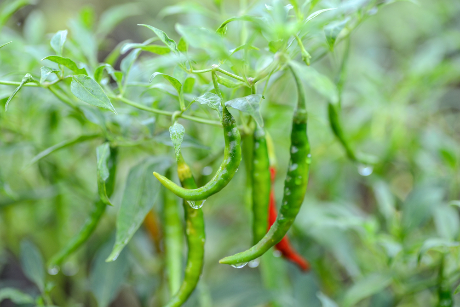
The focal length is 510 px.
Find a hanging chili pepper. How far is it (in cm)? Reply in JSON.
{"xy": [290, 184], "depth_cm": 22.6}
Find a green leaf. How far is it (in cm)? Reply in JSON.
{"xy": [137, 201], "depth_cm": 23.7}
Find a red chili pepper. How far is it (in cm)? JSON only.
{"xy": [284, 241], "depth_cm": 27.3}
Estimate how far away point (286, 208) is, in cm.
22.5
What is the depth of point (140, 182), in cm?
24.2
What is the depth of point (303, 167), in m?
0.226
